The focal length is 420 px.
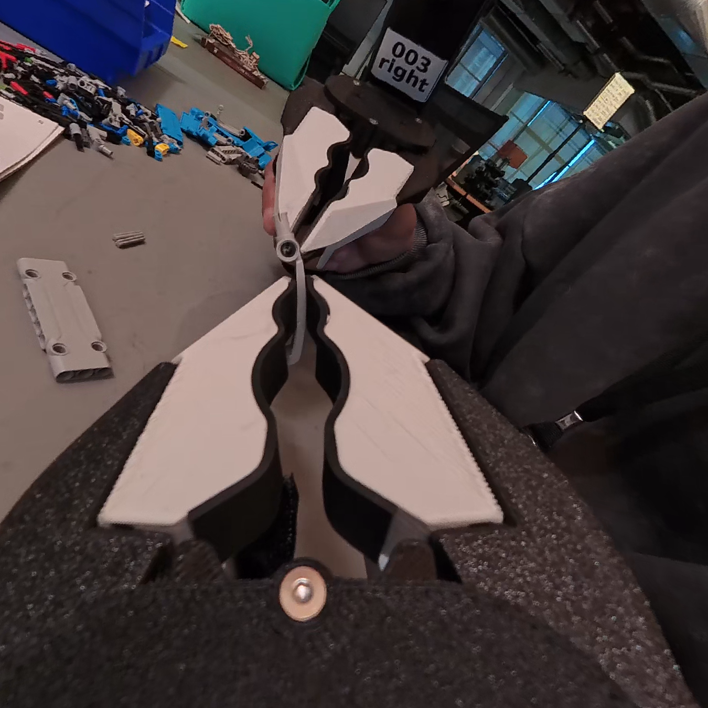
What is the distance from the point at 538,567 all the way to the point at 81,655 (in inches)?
2.28

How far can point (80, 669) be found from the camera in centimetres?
4.5

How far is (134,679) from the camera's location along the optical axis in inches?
1.78

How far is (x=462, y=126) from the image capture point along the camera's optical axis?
126.9 cm

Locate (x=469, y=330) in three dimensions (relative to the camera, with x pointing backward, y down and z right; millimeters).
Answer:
(-397, -24, 102)

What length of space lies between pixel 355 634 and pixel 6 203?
0.280 metres

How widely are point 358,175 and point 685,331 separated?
23.2cm

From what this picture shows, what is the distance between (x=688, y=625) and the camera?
0.233 m

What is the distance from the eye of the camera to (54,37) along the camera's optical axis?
37.4cm

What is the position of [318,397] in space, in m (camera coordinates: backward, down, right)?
(-0.279, 0.027, -0.025)

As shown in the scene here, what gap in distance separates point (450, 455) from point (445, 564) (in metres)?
0.019

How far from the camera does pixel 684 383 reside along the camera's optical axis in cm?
27.5

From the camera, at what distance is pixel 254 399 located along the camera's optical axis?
0.276 ft

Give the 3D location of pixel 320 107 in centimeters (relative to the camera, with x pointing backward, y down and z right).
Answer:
(-21.7, -13.4, -1.9)

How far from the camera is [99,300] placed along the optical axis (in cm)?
21.1

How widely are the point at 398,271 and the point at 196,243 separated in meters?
0.166

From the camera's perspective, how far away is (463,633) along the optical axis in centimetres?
5.3
